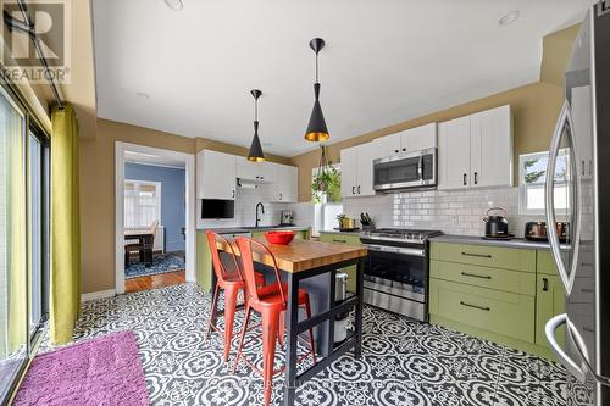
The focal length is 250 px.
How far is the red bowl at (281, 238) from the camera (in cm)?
216.4
